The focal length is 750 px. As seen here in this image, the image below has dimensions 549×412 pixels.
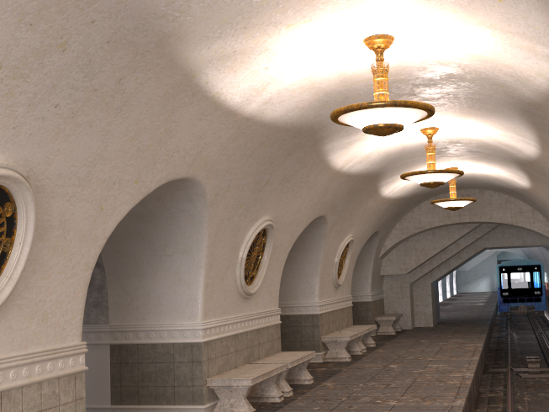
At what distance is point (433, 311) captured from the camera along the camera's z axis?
23.6m

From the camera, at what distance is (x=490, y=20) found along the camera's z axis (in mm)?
6195

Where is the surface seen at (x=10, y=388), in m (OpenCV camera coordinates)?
(-2.03, 1.41, 5.89)

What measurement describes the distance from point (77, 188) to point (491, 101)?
540 cm

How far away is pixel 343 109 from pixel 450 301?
36.6 meters

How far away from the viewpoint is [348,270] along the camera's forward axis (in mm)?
17814

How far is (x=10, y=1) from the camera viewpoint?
449cm

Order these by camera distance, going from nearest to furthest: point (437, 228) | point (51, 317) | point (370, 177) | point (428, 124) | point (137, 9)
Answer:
point (137, 9) → point (51, 317) → point (428, 124) → point (370, 177) → point (437, 228)

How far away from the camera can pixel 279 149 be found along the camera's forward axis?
9644 millimetres

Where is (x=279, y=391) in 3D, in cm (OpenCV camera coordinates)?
(8, 264, 1062)

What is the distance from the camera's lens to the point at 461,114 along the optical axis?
10578 mm

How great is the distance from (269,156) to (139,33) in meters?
4.18

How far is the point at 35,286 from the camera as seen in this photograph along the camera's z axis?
622cm

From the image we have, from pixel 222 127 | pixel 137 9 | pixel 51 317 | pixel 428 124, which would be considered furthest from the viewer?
pixel 428 124

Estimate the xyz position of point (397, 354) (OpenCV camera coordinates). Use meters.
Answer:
(2.63, 3.18, 15.81)

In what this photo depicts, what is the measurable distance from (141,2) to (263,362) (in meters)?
6.93

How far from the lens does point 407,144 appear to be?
12.8 metres

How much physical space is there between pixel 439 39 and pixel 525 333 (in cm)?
2756

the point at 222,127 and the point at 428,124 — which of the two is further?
the point at 428,124

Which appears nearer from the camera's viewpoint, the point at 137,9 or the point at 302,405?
the point at 137,9

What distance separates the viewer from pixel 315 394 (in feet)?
36.0

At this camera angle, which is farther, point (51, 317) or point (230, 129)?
point (230, 129)

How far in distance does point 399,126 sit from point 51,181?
314 centimetres
